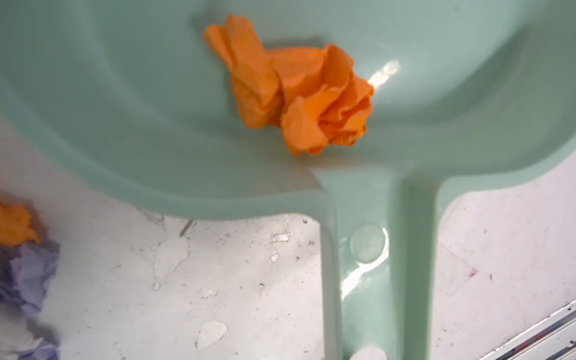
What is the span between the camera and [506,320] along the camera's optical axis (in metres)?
0.162

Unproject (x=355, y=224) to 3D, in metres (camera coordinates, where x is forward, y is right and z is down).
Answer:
(0.078, 0.017, 0.010)

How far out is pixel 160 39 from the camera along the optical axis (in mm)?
93

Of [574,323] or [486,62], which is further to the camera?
[574,323]

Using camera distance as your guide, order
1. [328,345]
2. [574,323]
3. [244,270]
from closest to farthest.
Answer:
[328,345] < [244,270] < [574,323]

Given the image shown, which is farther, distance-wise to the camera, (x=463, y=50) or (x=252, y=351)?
(x=252, y=351)

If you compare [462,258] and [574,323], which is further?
[574,323]

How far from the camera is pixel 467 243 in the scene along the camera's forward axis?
14.0 cm

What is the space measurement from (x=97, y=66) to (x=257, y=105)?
38 mm

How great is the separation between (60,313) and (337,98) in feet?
0.453

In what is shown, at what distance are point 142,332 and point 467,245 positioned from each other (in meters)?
0.150

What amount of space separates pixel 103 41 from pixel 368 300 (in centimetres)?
8.9

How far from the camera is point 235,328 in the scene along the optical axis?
15.2 centimetres

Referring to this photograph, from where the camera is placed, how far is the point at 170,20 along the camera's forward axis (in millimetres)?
92

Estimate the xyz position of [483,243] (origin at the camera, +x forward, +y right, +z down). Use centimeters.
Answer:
(14.1, 9.3, 2.8)

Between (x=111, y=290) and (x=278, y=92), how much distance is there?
0.106 meters

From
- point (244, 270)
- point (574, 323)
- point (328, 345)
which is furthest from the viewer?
point (574, 323)

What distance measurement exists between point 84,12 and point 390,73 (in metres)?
0.080

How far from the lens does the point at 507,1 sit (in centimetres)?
9.5

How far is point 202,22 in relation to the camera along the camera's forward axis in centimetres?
9.3

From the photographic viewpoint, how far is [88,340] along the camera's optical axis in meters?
0.150

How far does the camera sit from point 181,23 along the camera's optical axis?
9.3 cm

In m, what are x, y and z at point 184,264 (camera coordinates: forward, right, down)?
(0.137, -0.040, 0.032)
